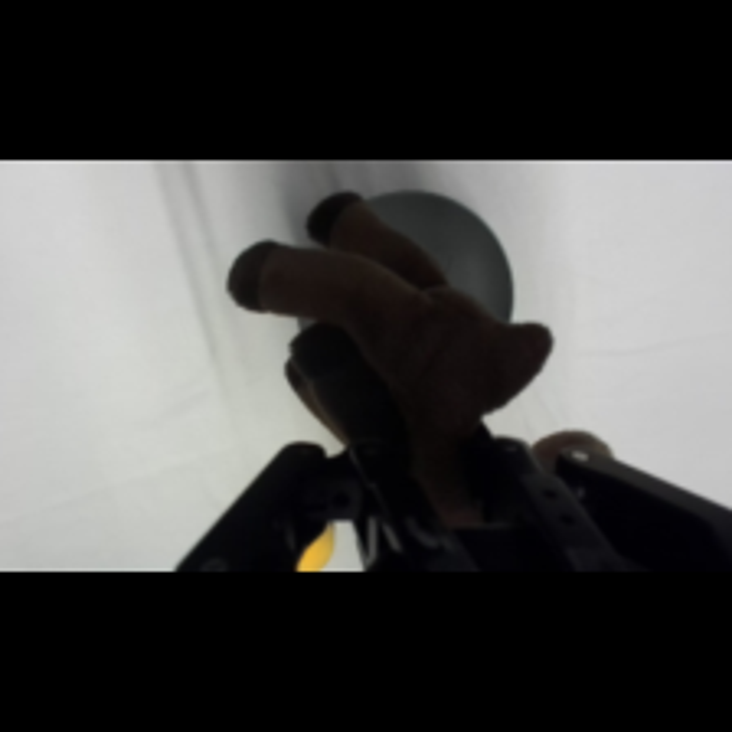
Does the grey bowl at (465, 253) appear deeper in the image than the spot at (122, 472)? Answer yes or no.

no

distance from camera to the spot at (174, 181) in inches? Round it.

13

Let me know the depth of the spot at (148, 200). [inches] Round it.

13

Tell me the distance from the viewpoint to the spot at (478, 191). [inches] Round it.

14

